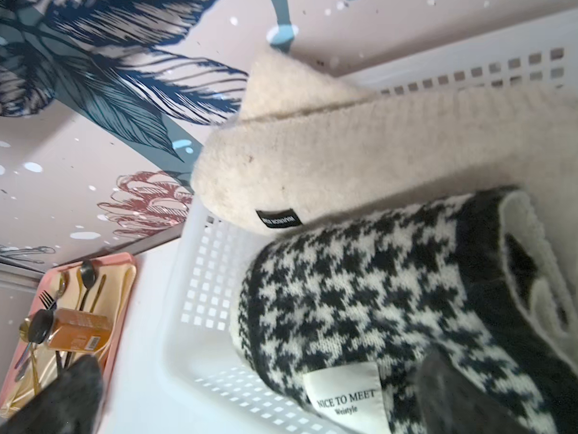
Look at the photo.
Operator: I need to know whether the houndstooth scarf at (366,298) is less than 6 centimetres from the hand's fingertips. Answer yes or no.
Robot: No.
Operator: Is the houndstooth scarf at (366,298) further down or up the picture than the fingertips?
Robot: Up.
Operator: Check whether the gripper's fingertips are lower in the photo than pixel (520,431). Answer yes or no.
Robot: No.
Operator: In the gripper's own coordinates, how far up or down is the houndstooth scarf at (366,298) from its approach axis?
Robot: 5.3 centimetres down.
